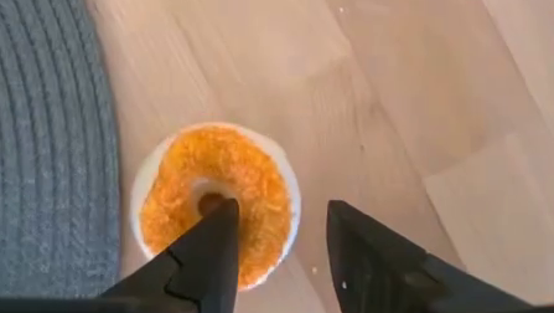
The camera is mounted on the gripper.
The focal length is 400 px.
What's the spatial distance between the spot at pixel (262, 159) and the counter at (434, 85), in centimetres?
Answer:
Around 6.9 centimetres, point to point.
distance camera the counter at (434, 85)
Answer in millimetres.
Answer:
Roughly 142 millimetres from the viewpoint.
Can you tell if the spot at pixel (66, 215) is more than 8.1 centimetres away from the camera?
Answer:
yes
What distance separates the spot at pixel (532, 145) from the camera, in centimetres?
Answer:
It's 14.5 centimetres away.
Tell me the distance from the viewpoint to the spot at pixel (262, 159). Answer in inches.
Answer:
Around 4.5 inches.
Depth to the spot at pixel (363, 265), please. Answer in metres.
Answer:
That's 0.083 metres.
